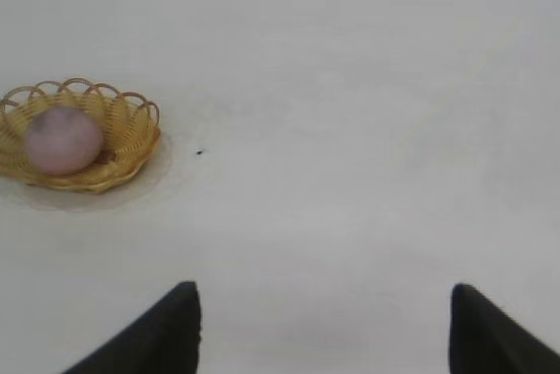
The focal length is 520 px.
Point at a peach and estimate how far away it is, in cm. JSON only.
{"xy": [63, 140], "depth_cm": 39.5}
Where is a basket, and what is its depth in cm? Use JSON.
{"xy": [132, 140], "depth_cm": 42.9}
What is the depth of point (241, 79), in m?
0.505
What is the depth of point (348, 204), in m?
0.397
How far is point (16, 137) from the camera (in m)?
0.439
